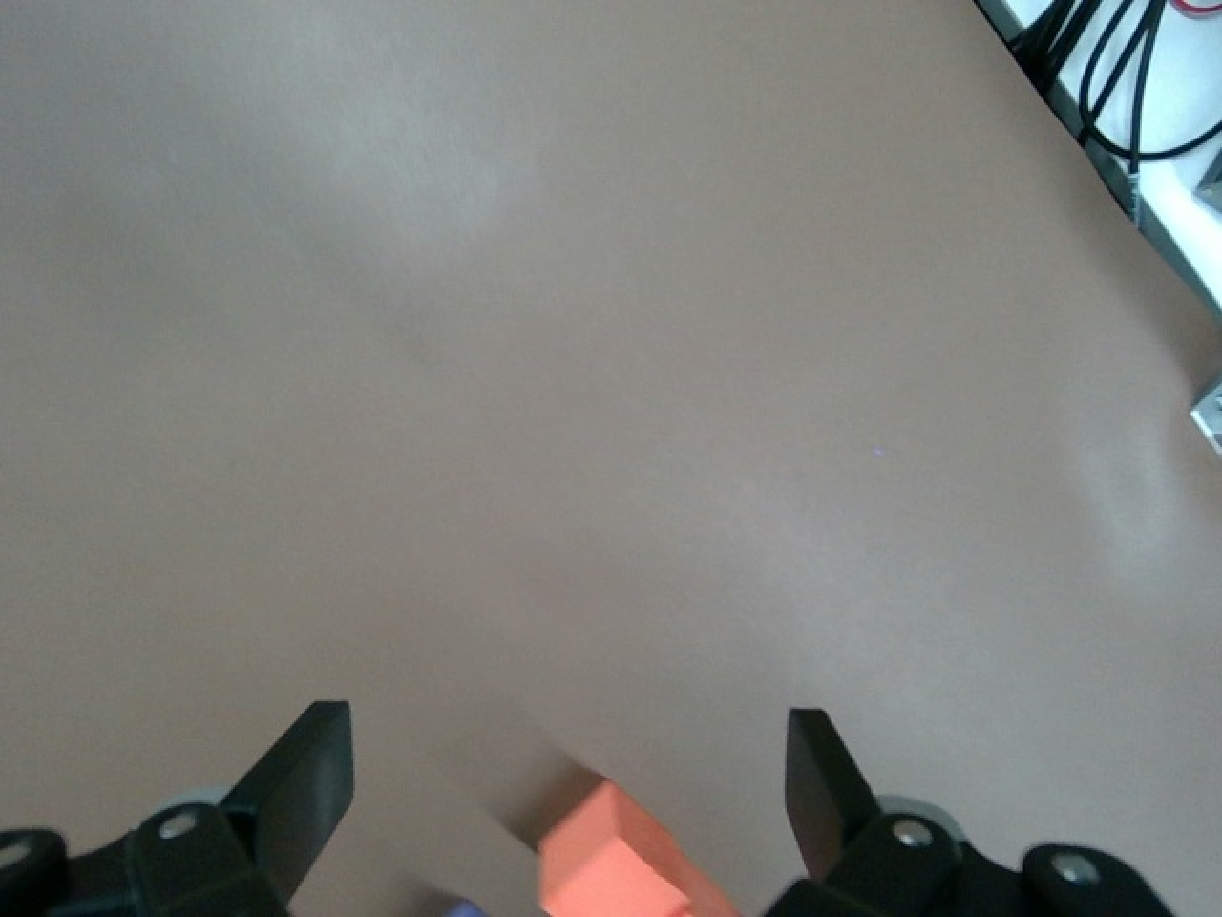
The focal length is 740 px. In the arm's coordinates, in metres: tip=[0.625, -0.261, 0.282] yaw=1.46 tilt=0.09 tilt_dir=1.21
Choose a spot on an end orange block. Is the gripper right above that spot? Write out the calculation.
End orange block: at (608, 860)
Where the gripper would land: (557, 518)
Error right in the picture ≈ 0.023 m
Error up in the picture ≈ -0.188 m
Picture right, in the arm's axes = (cos(yaw), sin(yaw)) = (cos(1.46), sin(1.46)) = (0.111, 0.994)
Picture up, in the arm's axes = (-sin(yaw), cos(yaw)) = (-0.994, 0.111)
Move = error right * picture right + error up * picture up = 0.023 * (0.111, 0.994) + (-0.188) * (-0.994, 0.111) = (0.189, 0.002) m
Target = tip + move = (0.625, -0.261) + (0.189, 0.002) = (0.814, -0.259) m
Length of the move = sqrt(0.189^2 + 0.002^2) = 0.189 m
Lined up (within 0.02 m)? 0.189 >= 0.02, so no
